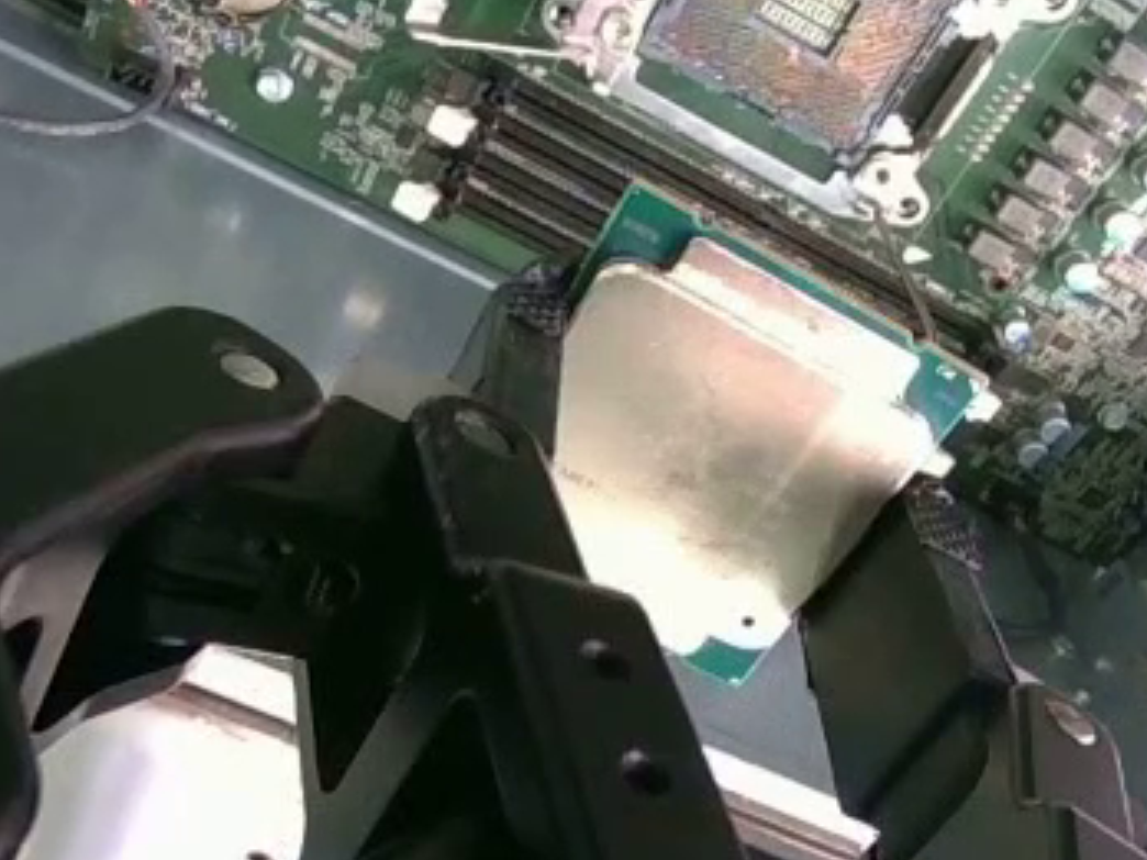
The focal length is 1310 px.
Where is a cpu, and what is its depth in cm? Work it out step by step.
Location: (739, 446)
Endpoints: (560, 362), (857, 533)
Apparent size = √((857 − 560)² + (533 − 362)²) = 343 px
Real size ≈ 4.1 cm
Distance from the camera = focal length × real size ÷ apparent size = 1310 × 4.1 ÷ 343 = 15.7 cm
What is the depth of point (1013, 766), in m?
0.113
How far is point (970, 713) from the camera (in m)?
0.126
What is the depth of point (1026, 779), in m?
0.111
